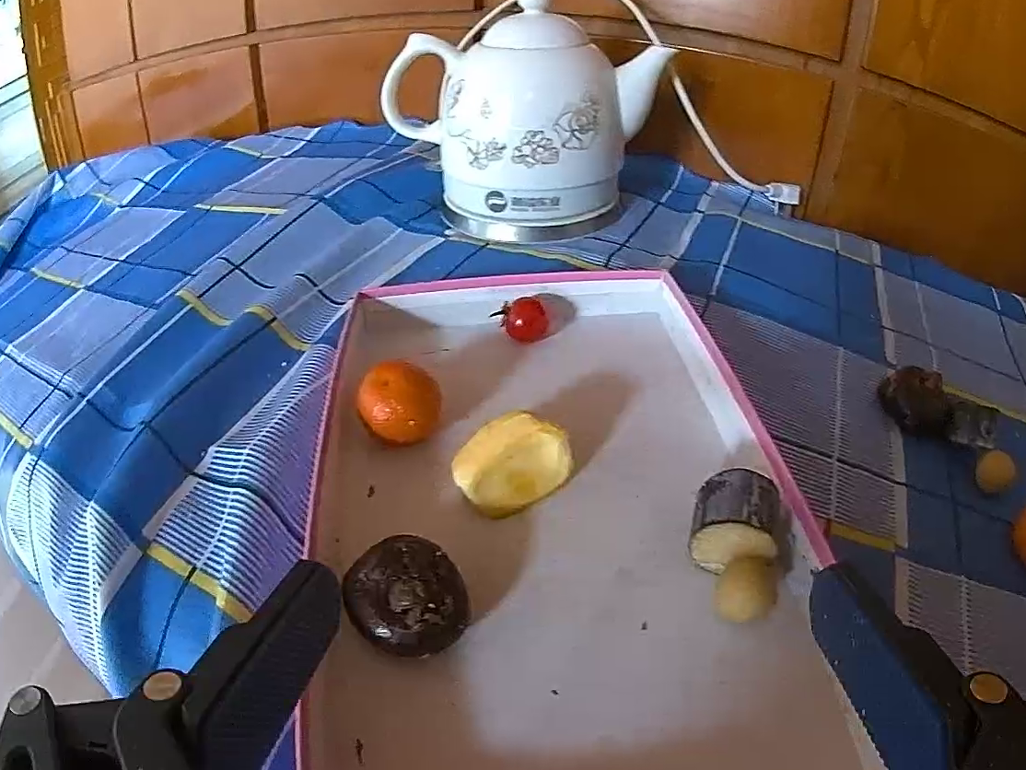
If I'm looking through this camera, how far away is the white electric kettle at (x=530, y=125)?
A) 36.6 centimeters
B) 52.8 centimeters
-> A) 36.6 centimeters
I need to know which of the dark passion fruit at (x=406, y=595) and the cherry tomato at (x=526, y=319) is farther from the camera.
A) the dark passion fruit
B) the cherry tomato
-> B) the cherry tomato
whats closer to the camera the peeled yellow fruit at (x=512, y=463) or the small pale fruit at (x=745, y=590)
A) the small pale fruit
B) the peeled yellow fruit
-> A) the small pale fruit
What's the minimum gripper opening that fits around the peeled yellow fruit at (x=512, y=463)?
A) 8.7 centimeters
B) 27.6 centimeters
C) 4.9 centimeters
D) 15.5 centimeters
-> C) 4.9 centimeters
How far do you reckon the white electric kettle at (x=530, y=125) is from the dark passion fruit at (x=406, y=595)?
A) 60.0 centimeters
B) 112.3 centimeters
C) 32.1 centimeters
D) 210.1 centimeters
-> C) 32.1 centimeters
